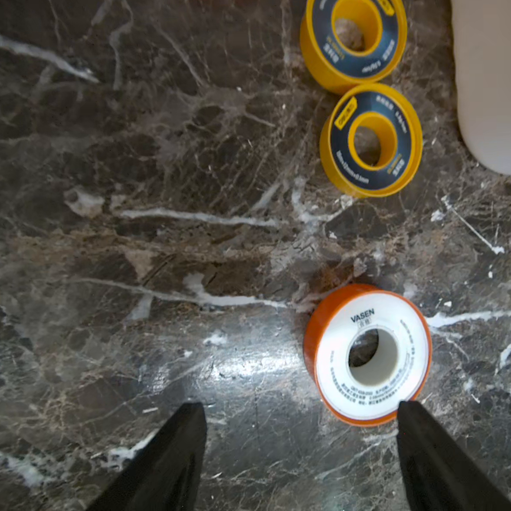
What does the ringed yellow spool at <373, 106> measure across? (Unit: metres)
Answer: Looks like 0.059m.
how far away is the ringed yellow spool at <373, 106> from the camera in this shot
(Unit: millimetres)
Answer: Roughly 158mm.
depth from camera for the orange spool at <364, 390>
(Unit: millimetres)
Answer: About 163mm.
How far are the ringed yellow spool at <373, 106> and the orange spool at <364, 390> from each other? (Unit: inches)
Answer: Straight line: 5.7in.
